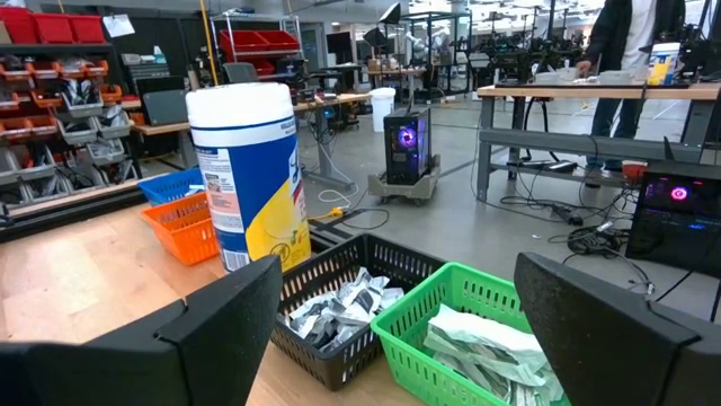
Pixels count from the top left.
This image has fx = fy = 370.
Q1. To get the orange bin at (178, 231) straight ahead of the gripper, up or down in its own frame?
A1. Down

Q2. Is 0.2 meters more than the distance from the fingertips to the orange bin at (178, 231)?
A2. No

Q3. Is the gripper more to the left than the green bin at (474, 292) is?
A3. Yes

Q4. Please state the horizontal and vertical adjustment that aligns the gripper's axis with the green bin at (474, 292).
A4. Right: 0.087 meters, down: 0.127 meters

